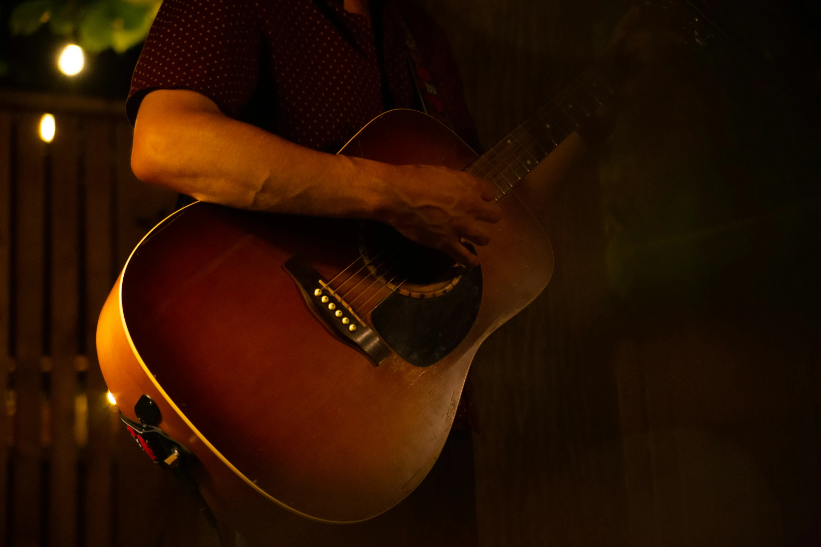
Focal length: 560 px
In the real world, how long is the guitar bridge?
1. 14.7cm
2. 21.3cm
1
How much distance lies between the guitar bridge @ (336, 311) and the guitar sound hole @ (407, 262), point to point?
1. 27.4cm
2. 12.8cm
2
how long is the guitar sound hole actually, not in the image
1. 7.1cm
2. 12.8cm
3. 2.2cm
4. 3.9cm
2
What's the z-distance of the guitar sound hole from the camera?
1. 67.8cm
2. 121.3cm
1
